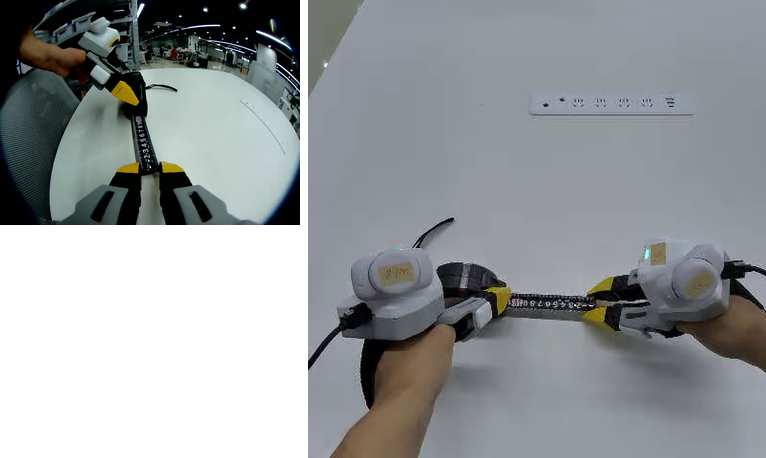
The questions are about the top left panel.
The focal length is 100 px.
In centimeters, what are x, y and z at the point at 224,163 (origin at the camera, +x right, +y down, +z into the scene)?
(11.6, 7.7, 11.2)

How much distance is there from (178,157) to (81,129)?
0.208 meters

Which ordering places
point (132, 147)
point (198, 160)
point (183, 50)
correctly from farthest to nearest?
1. point (183, 50)
2. point (132, 147)
3. point (198, 160)

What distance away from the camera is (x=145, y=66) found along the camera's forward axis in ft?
12.622

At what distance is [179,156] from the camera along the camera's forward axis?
136 mm

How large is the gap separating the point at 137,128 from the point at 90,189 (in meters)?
0.128

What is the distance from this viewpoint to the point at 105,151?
143 mm

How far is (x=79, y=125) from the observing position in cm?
19.3

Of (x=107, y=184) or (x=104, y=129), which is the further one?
(x=104, y=129)

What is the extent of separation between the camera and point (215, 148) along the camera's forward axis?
0.453 ft

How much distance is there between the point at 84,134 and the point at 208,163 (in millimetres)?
234

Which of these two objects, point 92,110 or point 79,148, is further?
point 92,110

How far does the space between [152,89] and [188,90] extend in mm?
120

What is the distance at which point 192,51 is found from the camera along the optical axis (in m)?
3.988

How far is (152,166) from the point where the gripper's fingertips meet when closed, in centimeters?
1.8

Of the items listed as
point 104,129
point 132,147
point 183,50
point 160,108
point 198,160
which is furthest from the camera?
point 183,50

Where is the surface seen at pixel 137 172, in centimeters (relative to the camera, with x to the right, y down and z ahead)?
(-1.3, 5.3, 8.1)

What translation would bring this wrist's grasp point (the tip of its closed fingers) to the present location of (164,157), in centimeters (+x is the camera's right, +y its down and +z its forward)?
(1.4, 0.0, 1.0)

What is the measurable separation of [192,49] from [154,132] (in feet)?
19.916

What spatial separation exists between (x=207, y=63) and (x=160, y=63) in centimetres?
230.7

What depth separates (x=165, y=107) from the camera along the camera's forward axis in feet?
0.768

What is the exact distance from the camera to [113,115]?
0.718ft

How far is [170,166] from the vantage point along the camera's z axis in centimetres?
9.4

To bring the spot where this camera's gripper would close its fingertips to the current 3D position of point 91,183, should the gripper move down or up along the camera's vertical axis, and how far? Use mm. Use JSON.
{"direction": "down", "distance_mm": 35}

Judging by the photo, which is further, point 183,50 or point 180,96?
point 183,50

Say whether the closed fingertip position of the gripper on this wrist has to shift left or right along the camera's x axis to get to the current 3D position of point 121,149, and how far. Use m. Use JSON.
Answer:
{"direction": "left", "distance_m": 0.053}

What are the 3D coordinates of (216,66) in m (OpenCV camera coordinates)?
(3.349, -2.550, 3.845)
